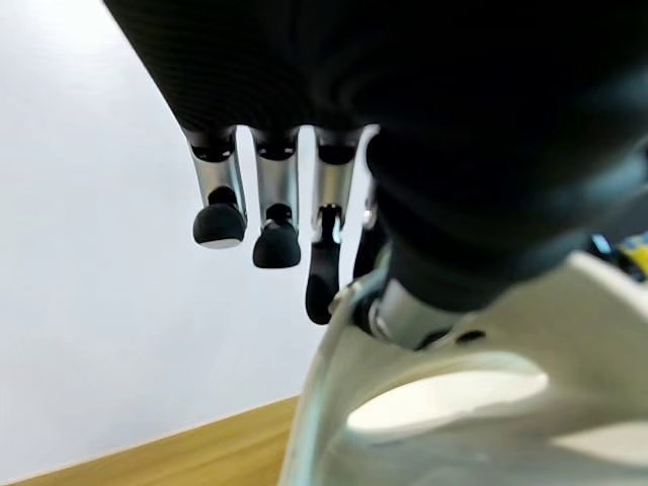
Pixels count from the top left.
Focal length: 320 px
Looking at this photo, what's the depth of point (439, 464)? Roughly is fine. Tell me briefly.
The camera sees point (439, 464) at a depth of 5 inches.
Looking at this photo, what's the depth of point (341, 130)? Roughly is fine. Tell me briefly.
The camera sees point (341, 130) at a depth of 4 inches.
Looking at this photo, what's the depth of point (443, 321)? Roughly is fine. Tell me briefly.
The camera sees point (443, 321) at a depth of 3 inches.
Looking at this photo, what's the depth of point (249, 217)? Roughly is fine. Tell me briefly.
The camera sees point (249, 217) at a depth of 12 inches.
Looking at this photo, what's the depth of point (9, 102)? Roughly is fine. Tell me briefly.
The camera sees point (9, 102) at a depth of 10 inches.
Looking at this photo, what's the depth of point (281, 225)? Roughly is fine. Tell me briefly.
The camera sees point (281, 225) at a depth of 6 inches.
